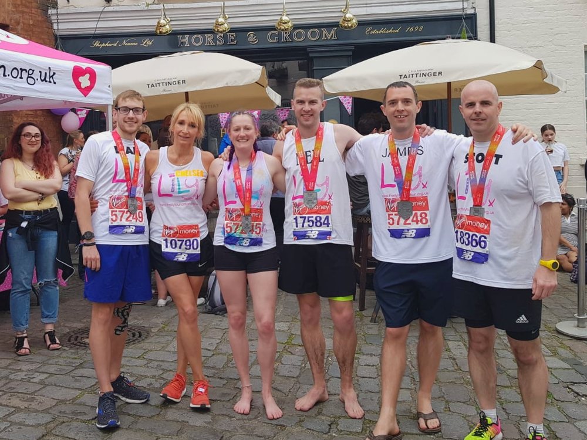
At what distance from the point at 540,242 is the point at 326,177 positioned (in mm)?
1280

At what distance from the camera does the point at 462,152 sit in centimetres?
318

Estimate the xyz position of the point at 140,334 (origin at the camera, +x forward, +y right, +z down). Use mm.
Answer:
(5293, -1431, 1068)

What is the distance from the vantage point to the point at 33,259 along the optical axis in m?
5.05

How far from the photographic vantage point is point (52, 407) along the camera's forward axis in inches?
145

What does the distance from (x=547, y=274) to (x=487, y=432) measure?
38.7 inches

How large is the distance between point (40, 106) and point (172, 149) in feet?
11.2

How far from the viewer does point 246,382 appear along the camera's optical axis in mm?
3705

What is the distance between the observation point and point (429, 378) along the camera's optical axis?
349 centimetres

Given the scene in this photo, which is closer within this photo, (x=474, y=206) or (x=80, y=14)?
(x=474, y=206)

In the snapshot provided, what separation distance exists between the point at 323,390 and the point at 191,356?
0.90 meters

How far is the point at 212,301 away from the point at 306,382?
204 centimetres

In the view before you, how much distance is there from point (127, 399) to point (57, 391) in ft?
1.86

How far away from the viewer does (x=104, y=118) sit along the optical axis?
10.8m

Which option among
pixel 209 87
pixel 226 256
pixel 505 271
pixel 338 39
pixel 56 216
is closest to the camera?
pixel 505 271

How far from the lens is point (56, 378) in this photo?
4199mm

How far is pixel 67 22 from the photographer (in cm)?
1070

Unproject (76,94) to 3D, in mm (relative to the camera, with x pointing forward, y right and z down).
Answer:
(5059, -1945, -1121)

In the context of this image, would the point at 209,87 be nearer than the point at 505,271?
No

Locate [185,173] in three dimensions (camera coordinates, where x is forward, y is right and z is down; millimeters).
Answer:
(3664, -698, -302)

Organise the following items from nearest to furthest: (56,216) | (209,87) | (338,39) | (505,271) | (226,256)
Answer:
(505,271), (226,256), (56,216), (209,87), (338,39)

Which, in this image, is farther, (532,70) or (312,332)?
(532,70)

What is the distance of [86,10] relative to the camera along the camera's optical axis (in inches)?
418
